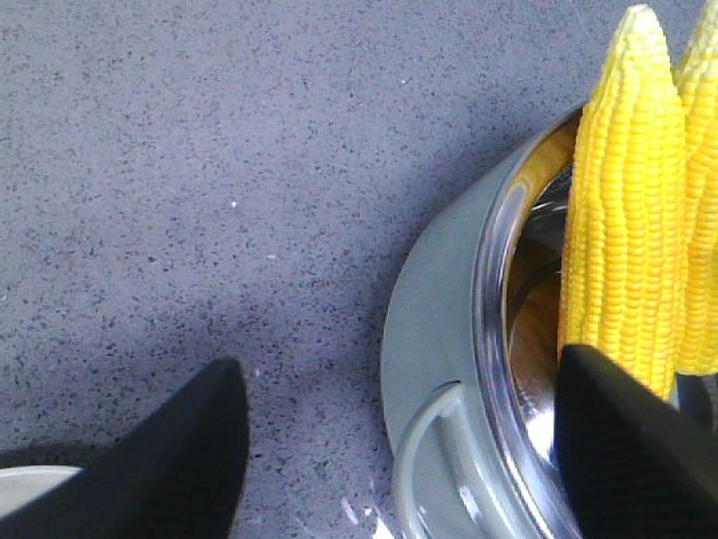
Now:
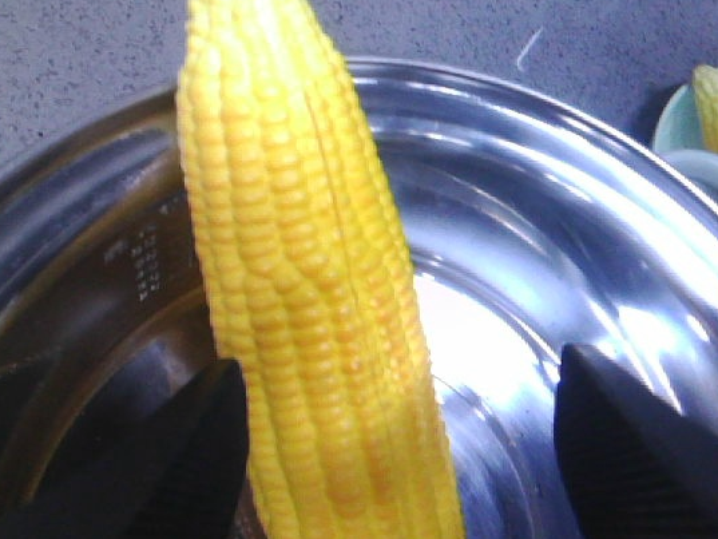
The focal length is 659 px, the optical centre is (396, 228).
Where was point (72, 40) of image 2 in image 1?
[455, 39]
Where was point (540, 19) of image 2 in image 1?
out of view
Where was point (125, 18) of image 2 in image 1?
[485, 30]
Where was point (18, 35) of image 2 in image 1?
[425, 29]
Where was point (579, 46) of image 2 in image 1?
out of view
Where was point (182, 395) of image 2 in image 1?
on the gripper
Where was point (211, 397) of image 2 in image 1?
on the gripper
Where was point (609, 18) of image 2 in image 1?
out of view
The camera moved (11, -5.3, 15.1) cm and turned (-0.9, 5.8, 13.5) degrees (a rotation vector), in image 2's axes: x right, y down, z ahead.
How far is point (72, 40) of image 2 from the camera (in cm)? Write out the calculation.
Match in image 1: (455, 39)
Lens distortion: small
Without the rotation = (455, 39) rotated by (0.9, -5.8, -13.5) degrees = (342, 27)
Shift in x = 342 - 72 = 270 px
Pixels from centre = 342 - 396 = -54 px
Depth = (focal length · move right - pixels from centre · move ahead) / shift = (659 · 11 - (-54) · 15.1) / 270 = (7249 - (-815.4)) / 270 = 8064.4 / 270 = 29.9 cm
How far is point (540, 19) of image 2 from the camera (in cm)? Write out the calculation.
Match in image 1: out of view, so can't triangulate
Estimated depth ≈ 40.3 cm
